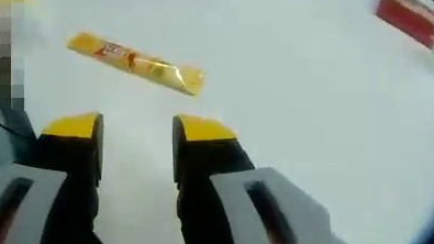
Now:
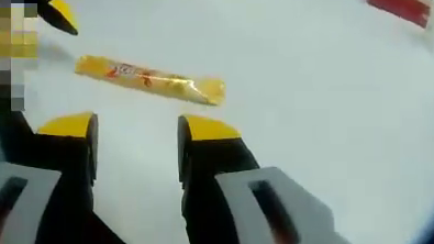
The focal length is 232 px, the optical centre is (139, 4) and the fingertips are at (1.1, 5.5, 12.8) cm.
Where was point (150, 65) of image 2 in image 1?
[139, 48]
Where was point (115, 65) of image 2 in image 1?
[105, 44]
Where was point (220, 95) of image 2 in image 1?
[197, 84]
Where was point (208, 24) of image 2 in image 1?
[206, 15]
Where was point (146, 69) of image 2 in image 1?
[133, 51]
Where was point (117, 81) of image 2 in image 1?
[102, 60]
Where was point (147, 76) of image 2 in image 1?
[132, 57]
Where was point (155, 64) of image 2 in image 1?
[144, 47]
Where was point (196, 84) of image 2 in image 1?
[180, 72]
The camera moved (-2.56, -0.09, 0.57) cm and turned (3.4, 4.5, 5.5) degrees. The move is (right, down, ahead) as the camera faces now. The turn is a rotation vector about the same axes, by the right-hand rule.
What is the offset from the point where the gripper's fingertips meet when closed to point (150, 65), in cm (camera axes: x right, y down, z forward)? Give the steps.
Same point in image 1: (139, 48)
Lens distortion: small
Without the rotation = (139, 48) rotated by (-3.4, -4.5, -5.5) degrees = (126, 63)
Disparity in x = 126 − 150 = -24 px
Pixels from centre = 126 − 139 = -13 px
Depth = (focal length × move right − pixels from centre × move ahead) ÷ disparity = (232 × (-2.56) − (-13) × 0.57) ÷ (-24) = (-593.92 − (-7.41)) ÷ (-24) = -586.51 ÷ (-24) = 24.4 cm
Right of the camera ≈ 1.2 cm
Down from the camera ≈ 6.6 cm
Offset = (right, down, depth) − fingertips = (1.2, 6.6, 24.4) − (1.1, 5.5, 12.8) = (0.1, 1.1, 11.6) cm
Would closing now pinch that exact spot? no
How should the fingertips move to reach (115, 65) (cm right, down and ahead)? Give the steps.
Same point in image 1: (105, 44)
Lens distortion: small
Without the rotation = (105, 44) rotated by (-3.4, -4.5, -5.5) degrees = (90, 63)
Disparity in x = 90 − 115 = -25 px
Pixels from centre = 90 − 139 = -49 px
Depth = (focal length × move right − pixels from centre × move ahead) ÷ disparity = (232 × (-2.56) − (-49) × 0.57) ÷ (-25) = (-593.92 − (-27.93)) ÷ (-25) = -565.99 ÷ (-25) = 22.6 cm
Right of the camera ≈ -2.4 cm
Down from the camera ≈ 6.1 cm
Offset = (right, down, depth) − fingertips = (-2.4, 6.1, 22.6) − (1.1, 5.5, 12.8) = (-3.5, 0.6, 9.8) cm
Would closing now pinch that exact spot? no
